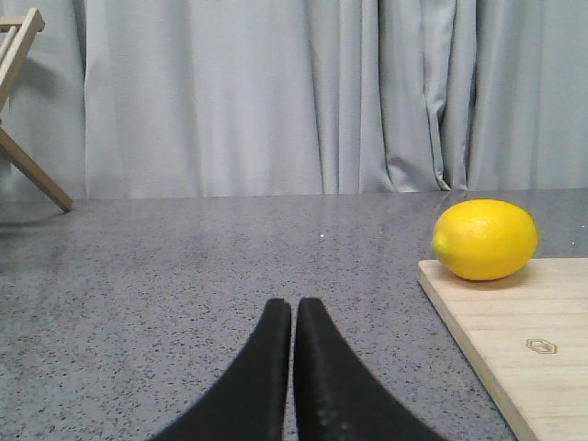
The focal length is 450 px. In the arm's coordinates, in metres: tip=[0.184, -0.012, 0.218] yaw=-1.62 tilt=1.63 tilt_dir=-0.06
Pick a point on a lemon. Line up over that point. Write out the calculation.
Lemon: at (485, 239)
Going straight down, the gripper lands: below the picture
Error right in the picture: about 0.147 m
Error up in the picture: about 0.214 m
Picture right, in the arm's axes = (cos(yaw), sin(yaw)) = (cos(-1.62), sin(-1.62)) = (-0.049, -0.999)
Picture up, in the arm's axes = (-sin(yaw), cos(yaw)) = (0.999, -0.049)
Move = error right * picture right + error up * picture up = 0.147 * (-0.049, -0.999) + 0.214 * (0.999, -0.049) = (0.207, -0.157) m
New position = tip + move = (0.184, -0.012) + (0.207, -0.157) = (0.391, -0.169) m
Distance to move = sqrt(0.207^2 + (-0.157)^2) = 0.260 m
Lined up already (within 0.02 m)? 0.260 >= 0.02, so no
